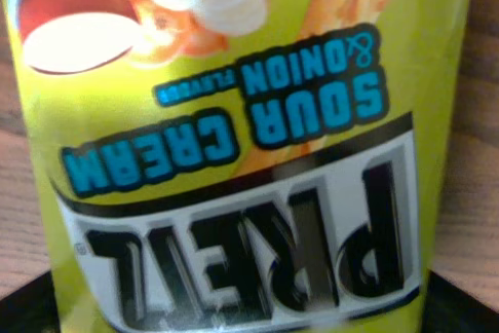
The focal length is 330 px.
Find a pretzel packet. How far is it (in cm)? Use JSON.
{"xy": [236, 85], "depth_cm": 5.0}
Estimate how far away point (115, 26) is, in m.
0.048
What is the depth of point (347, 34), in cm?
4.9
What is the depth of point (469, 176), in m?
0.090
